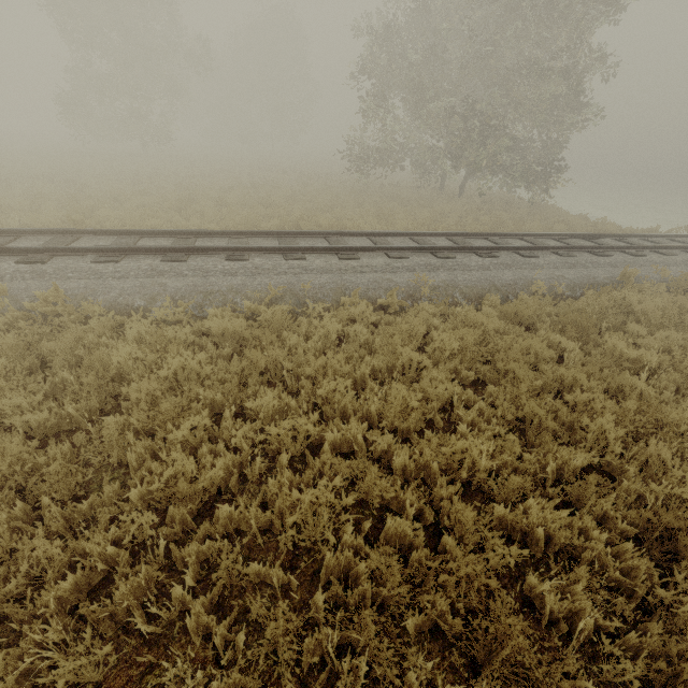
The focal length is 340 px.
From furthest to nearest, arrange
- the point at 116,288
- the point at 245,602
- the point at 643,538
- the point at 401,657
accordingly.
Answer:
the point at 116,288 > the point at 643,538 > the point at 245,602 > the point at 401,657

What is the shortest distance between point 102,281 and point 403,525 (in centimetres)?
738

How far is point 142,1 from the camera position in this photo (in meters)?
25.8

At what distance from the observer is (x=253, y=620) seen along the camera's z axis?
2.85 metres

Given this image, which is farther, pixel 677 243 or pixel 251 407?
pixel 677 243

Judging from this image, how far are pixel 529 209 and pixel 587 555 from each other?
1985 centimetres

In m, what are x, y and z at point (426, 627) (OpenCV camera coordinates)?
(0.67, 2.32, 2.81)

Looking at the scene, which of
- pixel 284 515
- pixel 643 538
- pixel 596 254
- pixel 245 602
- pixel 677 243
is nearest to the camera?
pixel 245 602

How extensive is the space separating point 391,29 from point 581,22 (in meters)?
8.10

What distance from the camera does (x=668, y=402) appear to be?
5508mm

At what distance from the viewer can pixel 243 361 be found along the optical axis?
504cm

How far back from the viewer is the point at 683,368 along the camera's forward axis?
591 cm

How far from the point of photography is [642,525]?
365 centimetres

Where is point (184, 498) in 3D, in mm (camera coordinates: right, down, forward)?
(-1589, 1535, 3424)

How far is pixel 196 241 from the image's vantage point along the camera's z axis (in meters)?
9.34

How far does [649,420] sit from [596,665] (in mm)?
3301

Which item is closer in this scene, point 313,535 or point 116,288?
point 313,535

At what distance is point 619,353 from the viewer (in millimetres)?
6168

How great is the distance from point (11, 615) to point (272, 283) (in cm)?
613

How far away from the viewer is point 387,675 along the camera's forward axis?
94.8 inches

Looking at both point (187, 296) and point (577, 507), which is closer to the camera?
point (577, 507)
